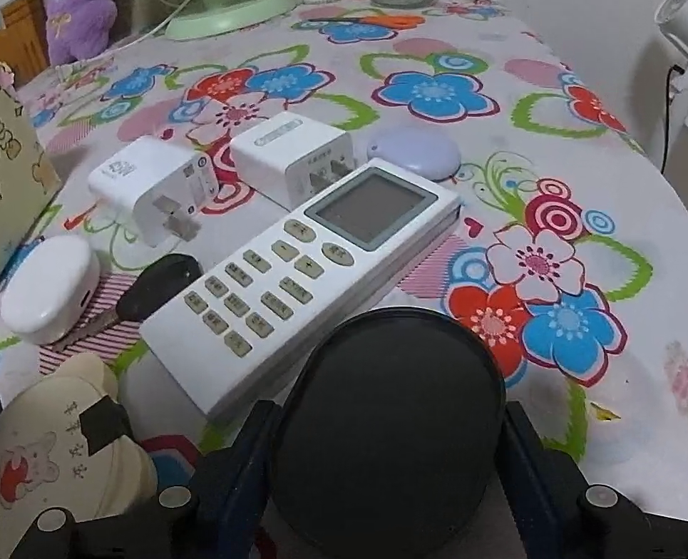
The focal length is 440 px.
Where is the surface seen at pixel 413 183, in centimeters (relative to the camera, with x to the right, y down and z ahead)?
(2.7, -3.8, 17.1)

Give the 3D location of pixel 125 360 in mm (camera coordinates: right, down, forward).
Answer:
(-83, 29, 149)

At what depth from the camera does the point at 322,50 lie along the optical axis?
345 millimetres

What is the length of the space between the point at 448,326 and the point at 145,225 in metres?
0.138

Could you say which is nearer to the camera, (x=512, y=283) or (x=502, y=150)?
(x=512, y=283)

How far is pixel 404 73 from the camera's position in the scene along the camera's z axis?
0.292 m

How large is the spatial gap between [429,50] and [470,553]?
35.1cm

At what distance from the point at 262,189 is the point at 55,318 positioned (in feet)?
0.359

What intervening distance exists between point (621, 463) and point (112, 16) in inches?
28.35

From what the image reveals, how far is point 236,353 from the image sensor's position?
4.84 inches

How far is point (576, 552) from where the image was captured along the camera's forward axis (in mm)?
59

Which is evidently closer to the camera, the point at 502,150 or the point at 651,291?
the point at 651,291

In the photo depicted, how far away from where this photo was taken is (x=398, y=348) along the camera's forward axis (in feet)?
0.397

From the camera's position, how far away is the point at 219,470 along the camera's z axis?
8.6 cm

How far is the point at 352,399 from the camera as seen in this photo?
112 mm

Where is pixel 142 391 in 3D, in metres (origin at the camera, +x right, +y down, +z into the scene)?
(-0.071, 0.038, 0.139)

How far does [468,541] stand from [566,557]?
4.4cm

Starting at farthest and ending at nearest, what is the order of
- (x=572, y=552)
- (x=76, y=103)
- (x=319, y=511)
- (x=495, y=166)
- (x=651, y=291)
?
1. (x=76, y=103)
2. (x=495, y=166)
3. (x=651, y=291)
4. (x=319, y=511)
5. (x=572, y=552)

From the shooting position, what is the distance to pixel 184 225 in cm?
19.7

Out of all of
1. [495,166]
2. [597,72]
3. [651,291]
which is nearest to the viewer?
[651,291]

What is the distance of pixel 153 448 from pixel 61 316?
0.235 ft

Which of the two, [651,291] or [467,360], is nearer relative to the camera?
[467,360]

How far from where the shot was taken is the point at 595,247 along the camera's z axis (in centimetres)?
16.3
